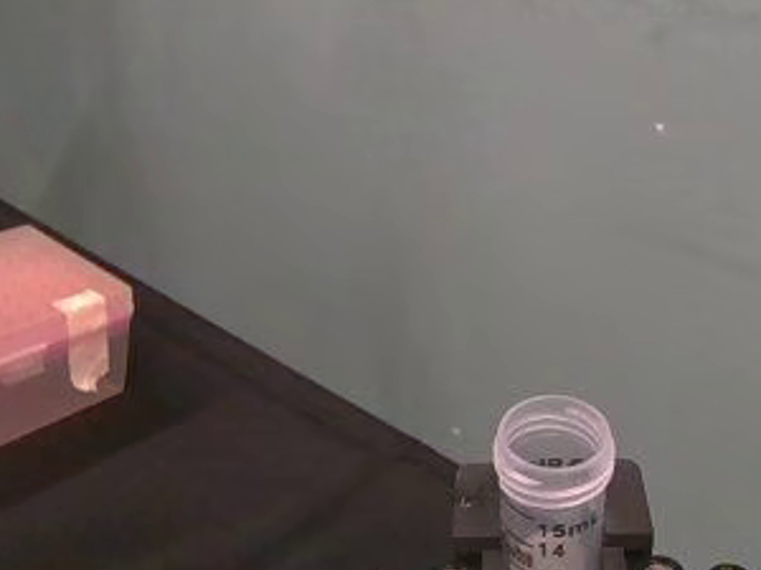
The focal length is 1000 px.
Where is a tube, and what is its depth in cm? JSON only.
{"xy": [549, 533], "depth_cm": 14.2}
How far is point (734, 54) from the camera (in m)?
0.706
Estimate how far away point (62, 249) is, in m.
0.459
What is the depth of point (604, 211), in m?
0.791
